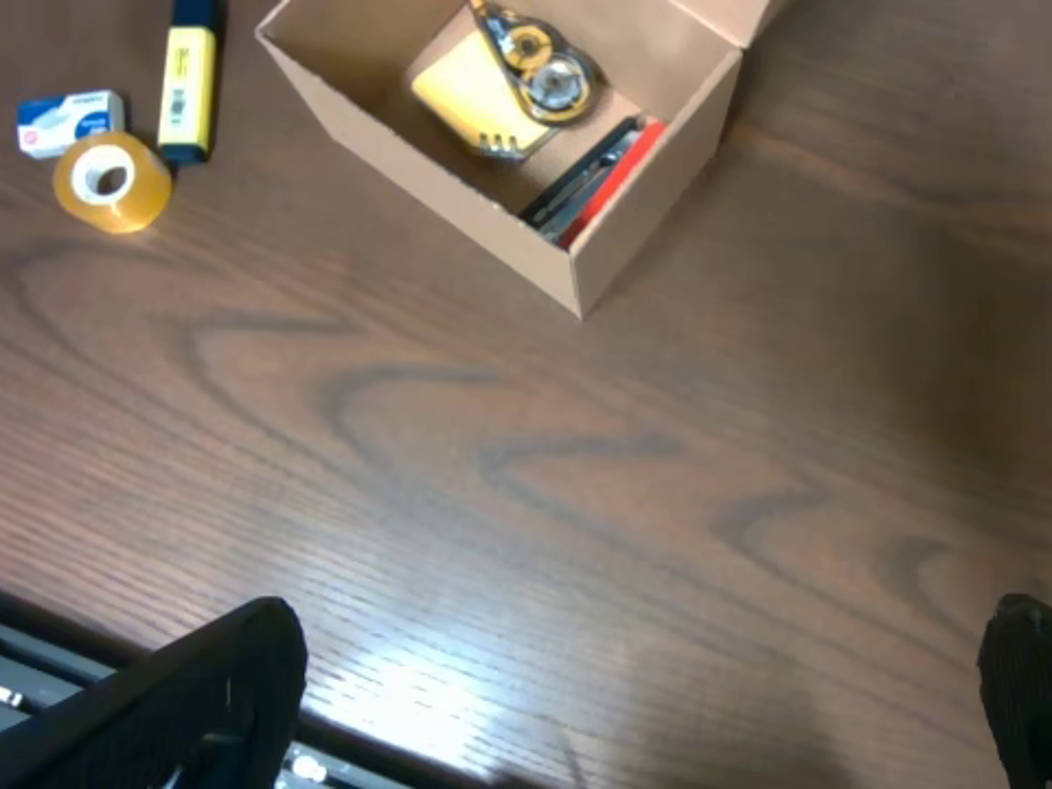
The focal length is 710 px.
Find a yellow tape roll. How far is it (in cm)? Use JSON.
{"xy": [108, 176], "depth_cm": 40.4}
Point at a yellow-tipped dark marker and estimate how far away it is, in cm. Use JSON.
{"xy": [191, 53], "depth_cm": 41.8}
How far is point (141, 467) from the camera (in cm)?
39.0
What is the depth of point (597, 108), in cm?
43.0
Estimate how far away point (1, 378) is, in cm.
39.7
